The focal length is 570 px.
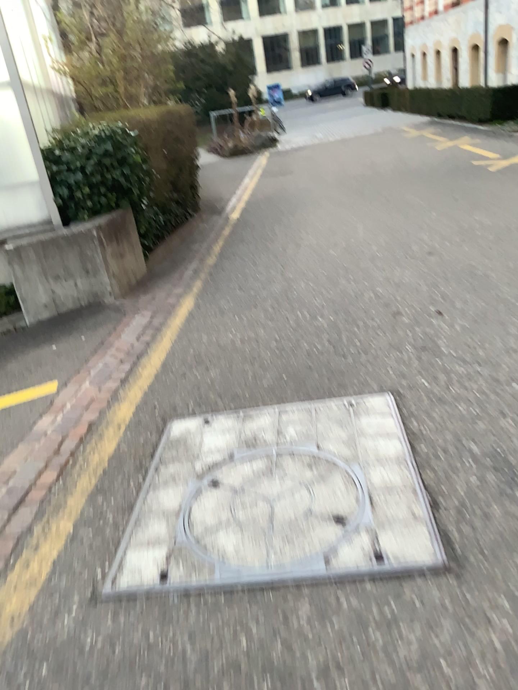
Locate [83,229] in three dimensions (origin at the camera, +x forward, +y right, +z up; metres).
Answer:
(4.79, -1.45, 0.90)

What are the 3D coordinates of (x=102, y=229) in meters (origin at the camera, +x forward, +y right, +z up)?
(4.90, -1.32, 0.93)

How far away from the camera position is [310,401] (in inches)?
109

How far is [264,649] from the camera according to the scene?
1.57 metres

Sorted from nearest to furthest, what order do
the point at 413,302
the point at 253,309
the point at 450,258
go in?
the point at 413,302
the point at 253,309
the point at 450,258

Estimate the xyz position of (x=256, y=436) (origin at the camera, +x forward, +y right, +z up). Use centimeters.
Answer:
(254, -1, -44)

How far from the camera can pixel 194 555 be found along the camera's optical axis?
1.92 metres

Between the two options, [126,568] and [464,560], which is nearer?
[464,560]

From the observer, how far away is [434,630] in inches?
60.2

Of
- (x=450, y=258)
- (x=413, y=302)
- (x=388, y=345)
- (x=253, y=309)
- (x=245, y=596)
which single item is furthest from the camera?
(x=450, y=258)

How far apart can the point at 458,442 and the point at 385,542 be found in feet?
2.05

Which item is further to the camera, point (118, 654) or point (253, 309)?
point (253, 309)

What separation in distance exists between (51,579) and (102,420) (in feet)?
3.61

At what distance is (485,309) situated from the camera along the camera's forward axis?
11.4 feet

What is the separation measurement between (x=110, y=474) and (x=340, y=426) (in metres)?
1.02

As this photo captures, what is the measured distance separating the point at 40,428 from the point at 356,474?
5.52 ft

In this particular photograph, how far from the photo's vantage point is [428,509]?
1.94 meters

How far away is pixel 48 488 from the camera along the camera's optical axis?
2.48 m

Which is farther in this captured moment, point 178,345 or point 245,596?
point 178,345

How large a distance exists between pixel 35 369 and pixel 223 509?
7.23 ft

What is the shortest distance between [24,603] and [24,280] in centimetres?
328

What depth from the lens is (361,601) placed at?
1.65m

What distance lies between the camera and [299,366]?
319 centimetres
